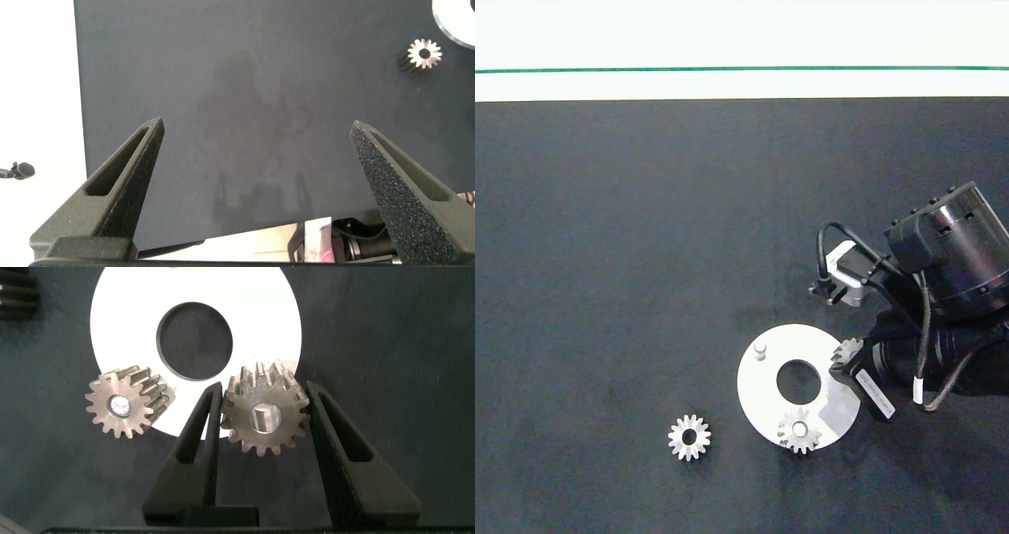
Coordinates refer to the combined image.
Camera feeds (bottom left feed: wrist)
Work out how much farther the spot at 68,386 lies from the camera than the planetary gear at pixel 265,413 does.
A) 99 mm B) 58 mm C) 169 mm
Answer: B
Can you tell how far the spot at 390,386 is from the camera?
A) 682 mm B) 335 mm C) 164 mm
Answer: C
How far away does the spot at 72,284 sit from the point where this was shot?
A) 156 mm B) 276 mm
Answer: A
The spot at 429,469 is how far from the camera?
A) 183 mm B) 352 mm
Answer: A
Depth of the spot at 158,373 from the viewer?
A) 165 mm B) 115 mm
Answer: A
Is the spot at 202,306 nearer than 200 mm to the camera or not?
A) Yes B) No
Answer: A
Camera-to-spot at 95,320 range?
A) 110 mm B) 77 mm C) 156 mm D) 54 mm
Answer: C
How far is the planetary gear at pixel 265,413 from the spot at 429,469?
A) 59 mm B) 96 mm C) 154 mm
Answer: C
